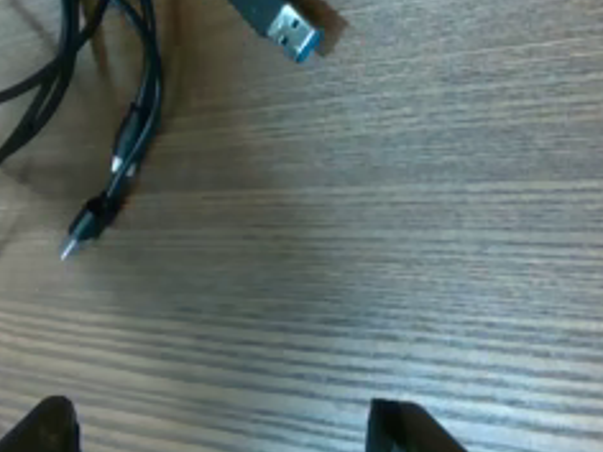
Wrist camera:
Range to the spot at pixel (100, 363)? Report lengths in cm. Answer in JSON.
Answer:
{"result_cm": 32.9}
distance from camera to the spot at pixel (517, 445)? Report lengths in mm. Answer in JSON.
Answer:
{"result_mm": 232}
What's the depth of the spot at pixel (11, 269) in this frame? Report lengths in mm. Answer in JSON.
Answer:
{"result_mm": 347}
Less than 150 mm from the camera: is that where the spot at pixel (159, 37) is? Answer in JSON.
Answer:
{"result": false}
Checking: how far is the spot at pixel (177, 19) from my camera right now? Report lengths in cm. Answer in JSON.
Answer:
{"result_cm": 25.3}
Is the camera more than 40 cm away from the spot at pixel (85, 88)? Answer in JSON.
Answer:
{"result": false}
